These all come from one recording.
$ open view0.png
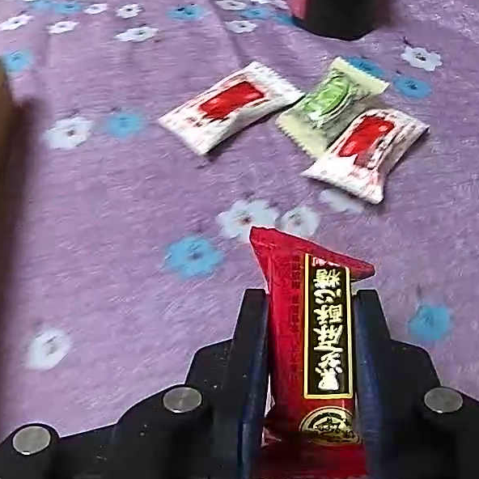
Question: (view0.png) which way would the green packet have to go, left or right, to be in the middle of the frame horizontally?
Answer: left

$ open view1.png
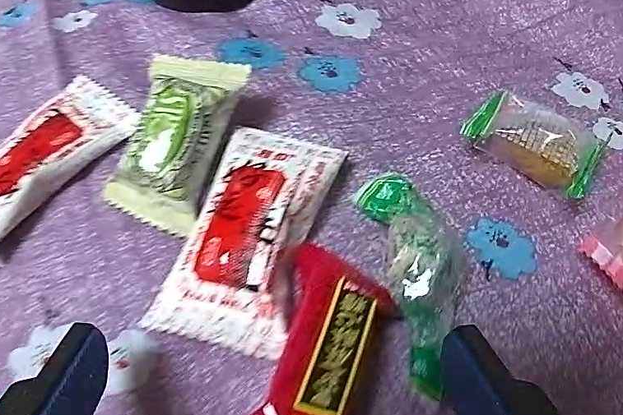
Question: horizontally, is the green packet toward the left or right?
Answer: left

